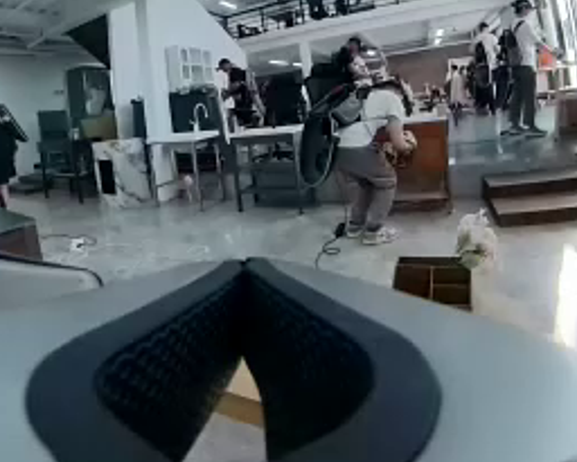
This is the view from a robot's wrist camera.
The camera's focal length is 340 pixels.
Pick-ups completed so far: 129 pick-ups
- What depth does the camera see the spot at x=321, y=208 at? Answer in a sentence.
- The depth of the spot at x=321, y=208 is 10.4 feet.
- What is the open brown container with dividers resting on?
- The grey floor
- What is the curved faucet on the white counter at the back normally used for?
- It is used to run water for washing or filling things.
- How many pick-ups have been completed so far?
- 129 pick-ups
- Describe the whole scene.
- A dark two-fingered gripper fills the front of the view, looking out over a large bright room with a shiny grey floor. Several people are standing around tables and counters, and one in a light top is bending forward near a brown wooden cabinet. There are steps on the right and a railed upper level at the back.
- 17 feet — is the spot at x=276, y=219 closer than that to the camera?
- Yes
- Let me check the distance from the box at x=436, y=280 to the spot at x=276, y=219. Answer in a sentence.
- The box at x=436, y=280 and the spot at x=276, y=219 sit about 7.3 feet from each other.
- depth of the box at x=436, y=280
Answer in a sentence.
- The scene depth at the box at x=436, y=280 is 2.9 feet.
